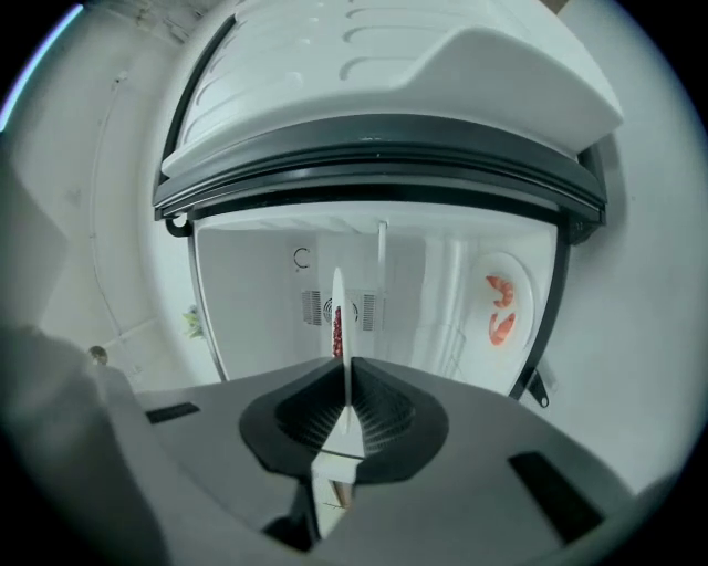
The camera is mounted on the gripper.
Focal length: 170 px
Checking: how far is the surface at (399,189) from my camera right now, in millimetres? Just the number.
118
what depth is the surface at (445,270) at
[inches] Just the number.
12.6
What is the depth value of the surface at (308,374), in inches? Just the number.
3.1
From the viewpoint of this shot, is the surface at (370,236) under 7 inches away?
no
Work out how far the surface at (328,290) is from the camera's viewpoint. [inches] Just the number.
14.9
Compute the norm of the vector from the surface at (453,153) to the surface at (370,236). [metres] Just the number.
0.267
